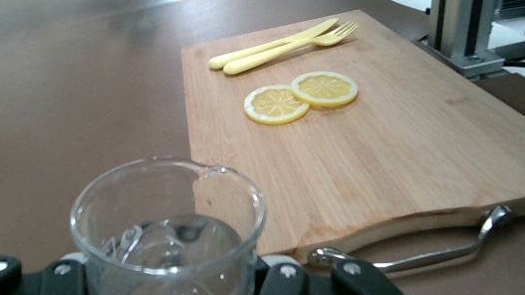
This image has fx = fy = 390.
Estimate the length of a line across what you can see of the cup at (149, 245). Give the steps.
True size ≈ 5.2 cm
Edges: (76, 245), (255, 245)
Apparent size = 255 - 76 = 179 px
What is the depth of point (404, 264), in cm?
20.7
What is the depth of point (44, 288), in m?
0.104
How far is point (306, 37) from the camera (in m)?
0.435
